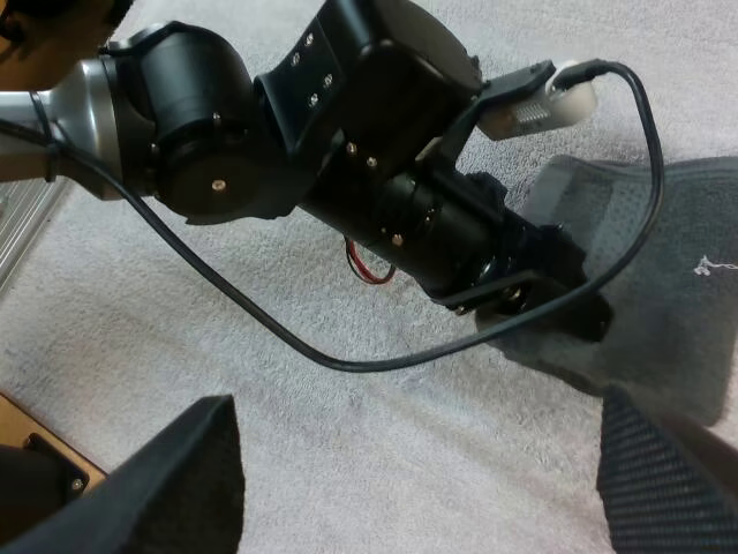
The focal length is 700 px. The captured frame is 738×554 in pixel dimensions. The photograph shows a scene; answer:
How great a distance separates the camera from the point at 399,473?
0.459 m

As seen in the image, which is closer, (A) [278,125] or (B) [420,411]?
(A) [278,125]

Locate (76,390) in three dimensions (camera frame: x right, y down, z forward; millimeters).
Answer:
(-242, 83, 570)

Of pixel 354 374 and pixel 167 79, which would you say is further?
pixel 354 374

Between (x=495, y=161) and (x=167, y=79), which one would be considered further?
(x=495, y=161)

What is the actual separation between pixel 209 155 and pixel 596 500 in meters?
0.298

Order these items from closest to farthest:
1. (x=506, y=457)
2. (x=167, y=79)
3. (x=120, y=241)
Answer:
(x=167, y=79) < (x=506, y=457) < (x=120, y=241)

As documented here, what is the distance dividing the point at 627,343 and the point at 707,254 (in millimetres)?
74

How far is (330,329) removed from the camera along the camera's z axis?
50.7cm

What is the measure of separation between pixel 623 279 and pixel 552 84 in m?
0.181

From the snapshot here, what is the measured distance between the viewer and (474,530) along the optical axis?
433mm

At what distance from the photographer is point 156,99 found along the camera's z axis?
10.63 inches

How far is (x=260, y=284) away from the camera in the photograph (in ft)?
1.783

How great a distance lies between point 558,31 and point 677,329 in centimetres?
23.9

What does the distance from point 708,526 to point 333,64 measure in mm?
227

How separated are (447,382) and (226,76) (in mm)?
265

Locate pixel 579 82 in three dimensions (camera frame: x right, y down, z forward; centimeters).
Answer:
(9.1, -9.3, 31.9)

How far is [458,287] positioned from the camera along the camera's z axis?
37.3 centimetres

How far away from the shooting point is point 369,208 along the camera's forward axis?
1.077 ft

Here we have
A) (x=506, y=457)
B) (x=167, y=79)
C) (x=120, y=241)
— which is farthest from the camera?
(x=120, y=241)

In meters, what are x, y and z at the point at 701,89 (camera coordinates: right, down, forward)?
(0.215, -0.131, 0.469)

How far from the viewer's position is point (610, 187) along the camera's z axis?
0.472 m

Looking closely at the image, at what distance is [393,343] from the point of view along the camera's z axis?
1.594ft
